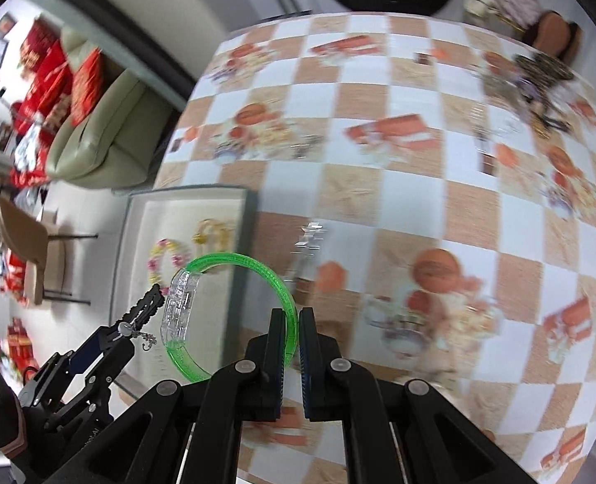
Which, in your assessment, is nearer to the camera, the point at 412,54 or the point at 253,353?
the point at 253,353

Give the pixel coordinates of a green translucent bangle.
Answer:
(230,314)

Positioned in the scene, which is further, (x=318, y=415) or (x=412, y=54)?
(x=412, y=54)

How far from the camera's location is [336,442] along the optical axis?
20.4cm

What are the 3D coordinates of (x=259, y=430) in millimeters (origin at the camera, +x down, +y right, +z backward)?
(213, -43, -230)

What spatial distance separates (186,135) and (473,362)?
479 millimetres

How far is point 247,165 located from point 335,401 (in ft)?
0.95

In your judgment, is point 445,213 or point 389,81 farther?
point 389,81

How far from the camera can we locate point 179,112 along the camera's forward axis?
1.20 meters

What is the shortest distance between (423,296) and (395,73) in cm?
28.0

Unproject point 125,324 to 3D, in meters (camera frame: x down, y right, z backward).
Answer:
(0.065, -0.138, -0.162)

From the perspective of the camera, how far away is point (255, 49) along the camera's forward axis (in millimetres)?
351

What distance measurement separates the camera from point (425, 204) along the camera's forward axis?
0.753 feet

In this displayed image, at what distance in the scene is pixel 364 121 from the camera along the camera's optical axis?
0.27 meters

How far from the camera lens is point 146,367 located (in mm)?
286

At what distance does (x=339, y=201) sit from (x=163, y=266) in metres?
0.24

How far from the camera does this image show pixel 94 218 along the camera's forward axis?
4.449 feet

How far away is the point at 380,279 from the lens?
23.0cm
